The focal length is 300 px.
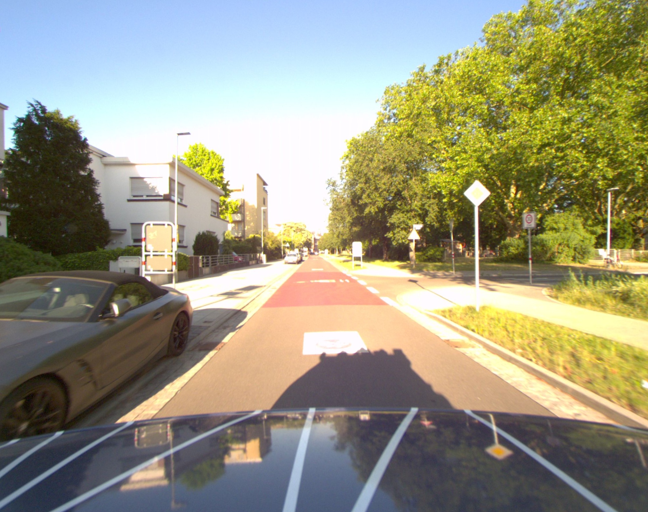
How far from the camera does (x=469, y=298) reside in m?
9.18

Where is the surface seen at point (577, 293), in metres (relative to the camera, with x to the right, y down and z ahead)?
(6.92, 1.01, 8.54)

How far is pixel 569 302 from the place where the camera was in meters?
8.05

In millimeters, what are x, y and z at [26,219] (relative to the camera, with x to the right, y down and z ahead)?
(-12425, -1533, 12145)

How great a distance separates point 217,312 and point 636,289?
10085 millimetres

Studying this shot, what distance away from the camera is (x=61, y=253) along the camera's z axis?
13.0 m

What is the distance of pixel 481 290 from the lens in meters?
10.7

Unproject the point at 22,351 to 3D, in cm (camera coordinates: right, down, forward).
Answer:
(-252, 79, 242)

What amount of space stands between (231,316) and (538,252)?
82.9 ft

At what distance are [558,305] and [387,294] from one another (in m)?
4.68

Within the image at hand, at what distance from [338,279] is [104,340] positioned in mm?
12628

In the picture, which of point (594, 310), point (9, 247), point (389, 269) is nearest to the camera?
point (594, 310)

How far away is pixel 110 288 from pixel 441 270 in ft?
63.4

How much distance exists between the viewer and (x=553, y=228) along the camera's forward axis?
2571 centimetres

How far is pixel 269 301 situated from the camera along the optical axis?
10517mm

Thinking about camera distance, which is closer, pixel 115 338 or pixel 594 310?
pixel 115 338

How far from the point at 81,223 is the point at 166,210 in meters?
6.52

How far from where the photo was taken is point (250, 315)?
8.31 metres

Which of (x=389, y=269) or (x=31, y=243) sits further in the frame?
(x=389, y=269)

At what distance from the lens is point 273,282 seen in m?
16.3

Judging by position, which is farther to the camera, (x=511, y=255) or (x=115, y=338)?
(x=511, y=255)

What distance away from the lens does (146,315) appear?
386 cm

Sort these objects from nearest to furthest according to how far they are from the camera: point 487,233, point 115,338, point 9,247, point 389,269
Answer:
point 115,338, point 9,247, point 389,269, point 487,233
